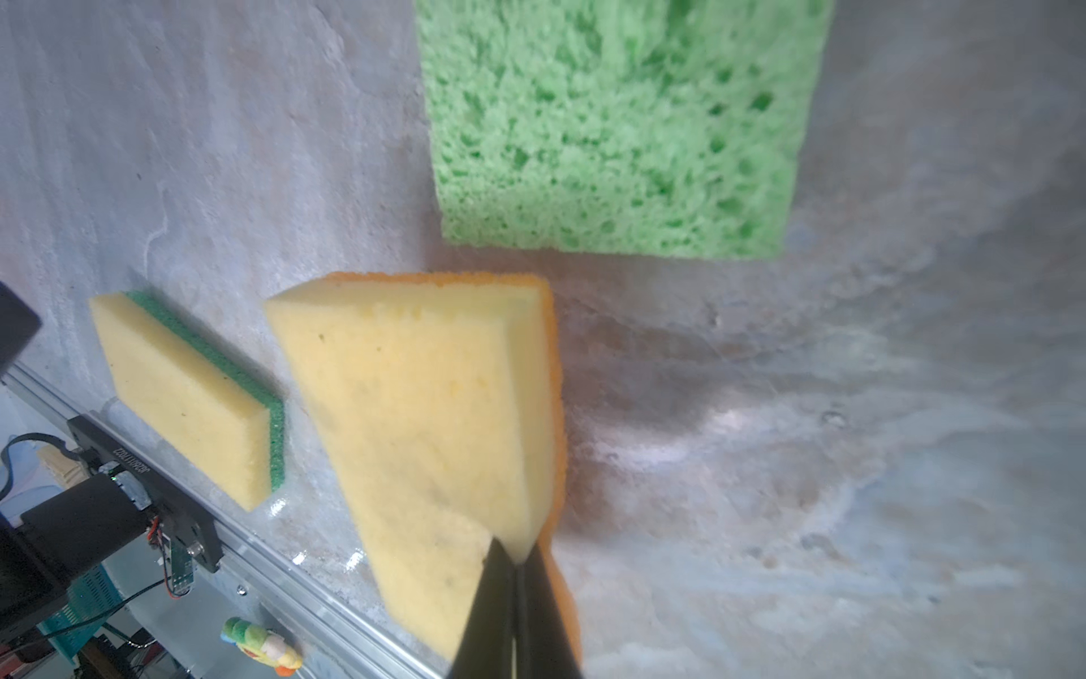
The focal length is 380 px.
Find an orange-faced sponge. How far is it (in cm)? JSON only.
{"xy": [431, 446], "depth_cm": 8.6}
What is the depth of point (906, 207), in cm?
7.0
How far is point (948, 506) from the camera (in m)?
0.084
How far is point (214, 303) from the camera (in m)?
0.185
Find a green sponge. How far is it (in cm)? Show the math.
Location: (620, 116)
Edges: (431, 129), (804, 129)
Size in the image = 804 - 431 = 373 px
Real size ~ 6.8 cm
Depth = focal length * real size / size in the image = 380 * 6.8 / 373 = 6.9 cm
